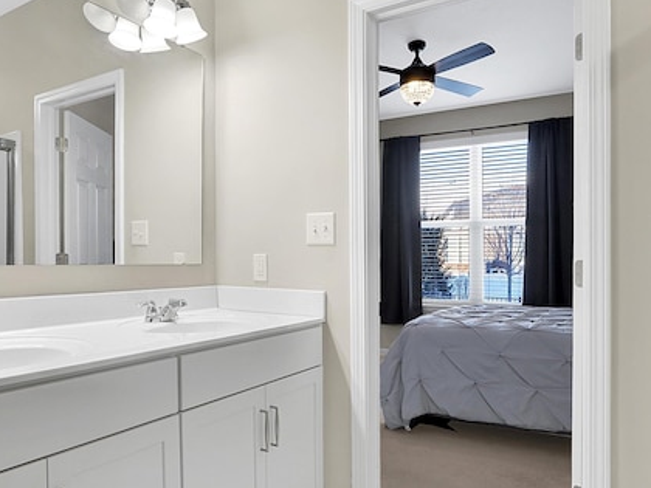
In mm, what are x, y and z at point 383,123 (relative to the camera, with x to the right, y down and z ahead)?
(594, -1257, 5683)

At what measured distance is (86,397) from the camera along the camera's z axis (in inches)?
43.8

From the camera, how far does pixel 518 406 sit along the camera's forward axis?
300 cm

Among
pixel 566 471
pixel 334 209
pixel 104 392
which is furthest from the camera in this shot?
pixel 566 471

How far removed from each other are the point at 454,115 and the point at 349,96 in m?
3.72

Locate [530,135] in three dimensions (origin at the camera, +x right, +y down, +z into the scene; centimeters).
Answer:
(184, -97, 500)

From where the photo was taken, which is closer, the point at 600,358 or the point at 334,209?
the point at 600,358

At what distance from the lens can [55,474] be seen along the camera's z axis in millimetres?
1044

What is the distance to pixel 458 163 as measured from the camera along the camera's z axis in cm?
543

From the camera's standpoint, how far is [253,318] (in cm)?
200

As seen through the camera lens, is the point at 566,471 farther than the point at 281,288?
Yes

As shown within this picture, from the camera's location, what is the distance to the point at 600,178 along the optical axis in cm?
158

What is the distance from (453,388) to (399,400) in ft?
1.12

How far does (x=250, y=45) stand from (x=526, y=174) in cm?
359

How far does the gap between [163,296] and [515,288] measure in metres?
3.98

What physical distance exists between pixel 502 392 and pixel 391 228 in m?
2.66

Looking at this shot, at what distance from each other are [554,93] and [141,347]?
4.72 meters

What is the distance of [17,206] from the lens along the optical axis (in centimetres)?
158

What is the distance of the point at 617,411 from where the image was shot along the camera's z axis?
157cm

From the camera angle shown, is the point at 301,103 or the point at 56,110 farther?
the point at 301,103

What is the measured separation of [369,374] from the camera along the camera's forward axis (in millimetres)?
1933

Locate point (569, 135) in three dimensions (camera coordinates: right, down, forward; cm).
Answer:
(210, -93, 482)

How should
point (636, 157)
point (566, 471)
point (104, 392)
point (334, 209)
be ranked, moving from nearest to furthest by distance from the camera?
point (104, 392)
point (636, 157)
point (334, 209)
point (566, 471)
